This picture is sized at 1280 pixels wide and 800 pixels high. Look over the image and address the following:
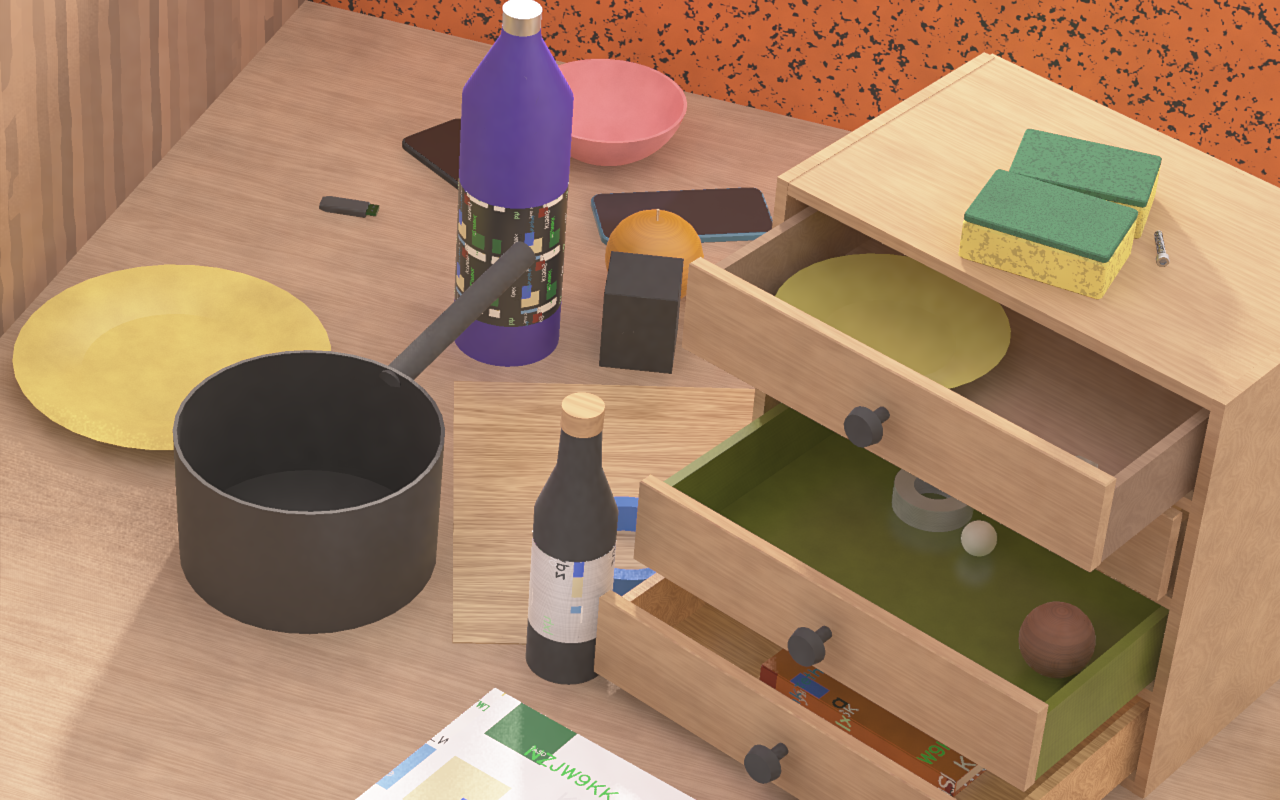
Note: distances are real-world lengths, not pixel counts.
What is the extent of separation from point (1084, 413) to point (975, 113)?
271 mm

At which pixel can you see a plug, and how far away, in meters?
(348, 206), 2.930 meters

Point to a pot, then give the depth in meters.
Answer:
(315, 462), 2.633 meters

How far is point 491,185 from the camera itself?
2669mm

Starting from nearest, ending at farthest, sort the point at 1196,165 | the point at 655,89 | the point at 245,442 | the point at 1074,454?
the point at 1074,454 → the point at 1196,165 → the point at 245,442 → the point at 655,89

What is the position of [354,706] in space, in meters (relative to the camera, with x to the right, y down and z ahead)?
(-0.205, 0.220, 2.428)

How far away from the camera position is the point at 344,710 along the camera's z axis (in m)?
2.42

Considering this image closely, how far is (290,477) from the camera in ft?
8.62

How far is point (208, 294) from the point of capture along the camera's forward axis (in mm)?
2806

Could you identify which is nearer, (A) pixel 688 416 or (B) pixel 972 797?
(B) pixel 972 797

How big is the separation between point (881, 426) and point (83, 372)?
2.579 feet

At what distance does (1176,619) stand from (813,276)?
13.83 inches

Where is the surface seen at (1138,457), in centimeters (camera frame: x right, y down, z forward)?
(33.5, 3.9, 227.9)

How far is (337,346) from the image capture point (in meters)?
2.78

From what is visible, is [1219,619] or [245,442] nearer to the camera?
[1219,619]

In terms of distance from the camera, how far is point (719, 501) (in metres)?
2.47

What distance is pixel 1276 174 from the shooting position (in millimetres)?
2973

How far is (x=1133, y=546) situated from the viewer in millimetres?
2285

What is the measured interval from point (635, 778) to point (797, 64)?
937 mm
